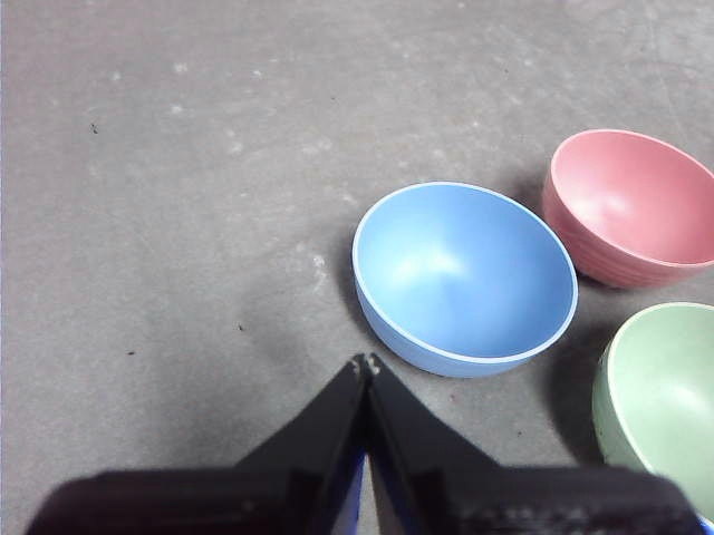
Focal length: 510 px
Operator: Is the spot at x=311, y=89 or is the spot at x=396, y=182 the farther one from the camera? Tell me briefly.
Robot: the spot at x=311, y=89
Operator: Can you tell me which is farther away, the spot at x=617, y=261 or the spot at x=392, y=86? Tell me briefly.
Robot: The spot at x=392, y=86 is further.
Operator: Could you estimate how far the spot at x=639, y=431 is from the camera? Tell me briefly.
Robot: Its depth is about 35.3 centimetres.
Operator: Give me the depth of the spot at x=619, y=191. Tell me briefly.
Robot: Looks like 47.6 centimetres.
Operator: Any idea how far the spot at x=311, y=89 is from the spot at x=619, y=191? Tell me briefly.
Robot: Roughly 33.7 centimetres in a straight line.
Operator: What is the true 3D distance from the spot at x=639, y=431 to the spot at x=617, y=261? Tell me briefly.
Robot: 12.0 centimetres or so.
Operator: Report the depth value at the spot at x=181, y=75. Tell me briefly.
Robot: 55.8 centimetres from the camera.
